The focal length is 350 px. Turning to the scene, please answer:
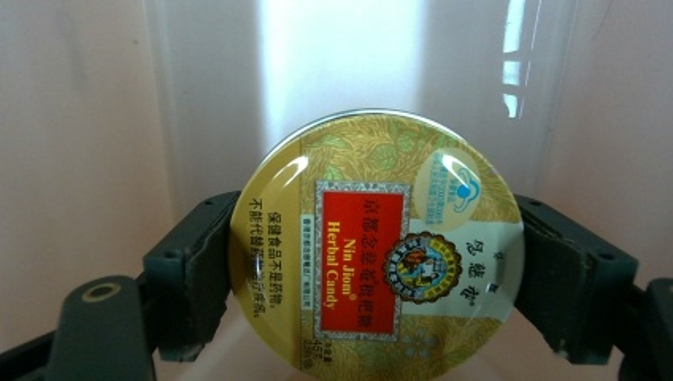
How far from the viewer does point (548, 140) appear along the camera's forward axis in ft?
0.407

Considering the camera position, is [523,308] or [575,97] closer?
[523,308]

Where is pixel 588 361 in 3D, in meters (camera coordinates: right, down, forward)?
(0.045, 0.030, 0.061)

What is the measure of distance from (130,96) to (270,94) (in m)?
0.051

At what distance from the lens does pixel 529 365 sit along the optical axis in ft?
0.491

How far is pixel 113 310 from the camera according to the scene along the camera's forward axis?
50 mm

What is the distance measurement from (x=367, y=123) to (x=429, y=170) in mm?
15

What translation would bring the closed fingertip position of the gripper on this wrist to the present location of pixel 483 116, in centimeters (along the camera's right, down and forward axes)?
(4.4, -3.5, 1.1)

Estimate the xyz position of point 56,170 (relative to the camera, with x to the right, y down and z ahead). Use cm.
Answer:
(-10.8, -0.8, 13.3)

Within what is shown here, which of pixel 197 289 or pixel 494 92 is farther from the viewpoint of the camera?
pixel 494 92

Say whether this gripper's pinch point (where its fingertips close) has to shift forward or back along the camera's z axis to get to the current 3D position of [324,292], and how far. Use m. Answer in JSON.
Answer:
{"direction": "back", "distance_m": 0.038}

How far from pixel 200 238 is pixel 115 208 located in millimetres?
93

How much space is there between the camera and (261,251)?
0.239 ft

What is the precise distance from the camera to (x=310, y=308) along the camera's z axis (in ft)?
0.246

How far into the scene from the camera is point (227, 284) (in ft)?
0.253

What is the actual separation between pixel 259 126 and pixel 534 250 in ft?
0.314

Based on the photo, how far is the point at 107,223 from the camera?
137 mm

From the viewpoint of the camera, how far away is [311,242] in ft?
0.236

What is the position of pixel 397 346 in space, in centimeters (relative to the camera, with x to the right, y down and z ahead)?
(1.4, 3.5, 7.7)

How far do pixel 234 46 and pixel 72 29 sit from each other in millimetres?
56

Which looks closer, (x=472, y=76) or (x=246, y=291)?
(x=246, y=291)

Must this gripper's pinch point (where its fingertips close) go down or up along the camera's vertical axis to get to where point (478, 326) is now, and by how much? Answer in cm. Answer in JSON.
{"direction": "down", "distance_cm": 2.1}

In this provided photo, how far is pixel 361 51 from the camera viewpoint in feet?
0.390

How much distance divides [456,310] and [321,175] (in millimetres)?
41

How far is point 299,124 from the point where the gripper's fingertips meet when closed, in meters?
0.042
